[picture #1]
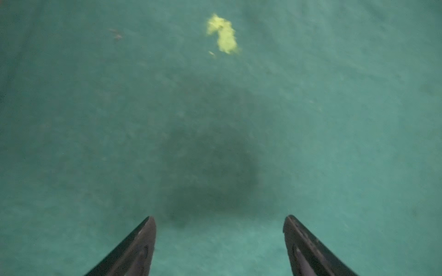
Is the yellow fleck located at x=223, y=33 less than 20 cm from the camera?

yes

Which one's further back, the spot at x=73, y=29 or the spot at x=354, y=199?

The spot at x=354, y=199, by depth.

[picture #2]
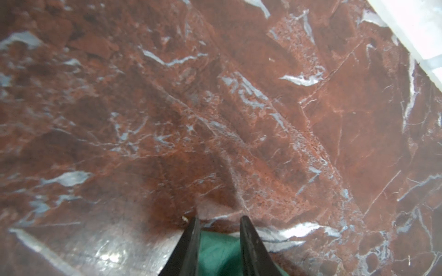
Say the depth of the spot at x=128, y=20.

About 8.1 cm from the camera.

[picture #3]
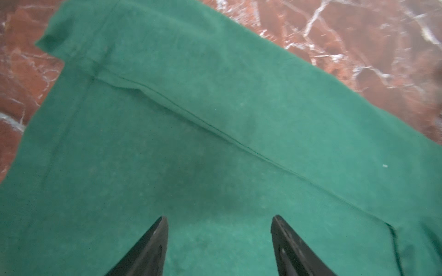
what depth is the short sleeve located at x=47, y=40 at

It's roughly 13.1 cm from the lens.

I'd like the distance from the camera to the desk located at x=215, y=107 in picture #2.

It's roughly 9.7 cm from the lens.

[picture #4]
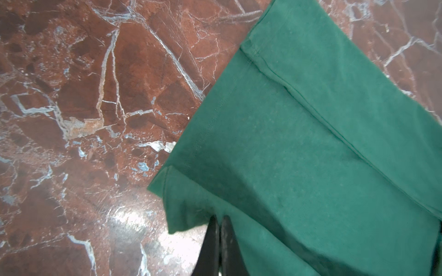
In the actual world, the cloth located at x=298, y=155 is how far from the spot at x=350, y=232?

approx 11.2 cm

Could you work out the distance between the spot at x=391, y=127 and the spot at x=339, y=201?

That's roughly 12.6 cm.

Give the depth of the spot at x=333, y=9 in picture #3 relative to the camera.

Around 22.6 cm.

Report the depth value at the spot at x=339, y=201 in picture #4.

It's 18.8 cm away.

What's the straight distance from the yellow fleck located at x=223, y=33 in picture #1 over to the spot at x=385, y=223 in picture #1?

Roughly 20.8 cm in a straight line.

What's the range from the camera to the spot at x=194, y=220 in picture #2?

Looks like 8.7 cm.

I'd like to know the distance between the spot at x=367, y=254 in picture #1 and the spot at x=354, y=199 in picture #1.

Estimated: 4.7 cm.

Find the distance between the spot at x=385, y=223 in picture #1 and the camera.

Estimated at 13.9 cm.

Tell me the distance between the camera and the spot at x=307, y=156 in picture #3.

Roughly 17.6 cm from the viewpoint.

